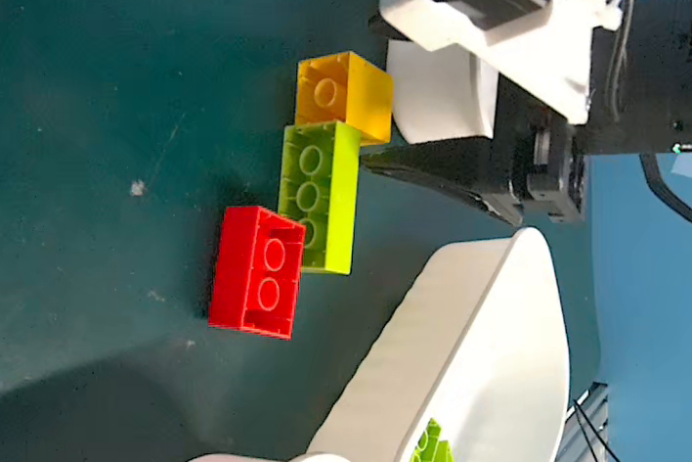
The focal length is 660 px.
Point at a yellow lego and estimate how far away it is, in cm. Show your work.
Location: (345, 90)
Edge pixels: (297, 94), (391, 100)
Apparent size = sqrt((391 - 297)^2 + (100 - 94)^2) = 94 px
Actual size: about 4.5 cm
Depth = focal length * actual size / apparent size = 660 * 4.5 / 94 = 31.6 cm
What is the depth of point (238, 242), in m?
0.270
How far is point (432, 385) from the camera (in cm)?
33.5
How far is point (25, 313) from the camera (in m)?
0.211
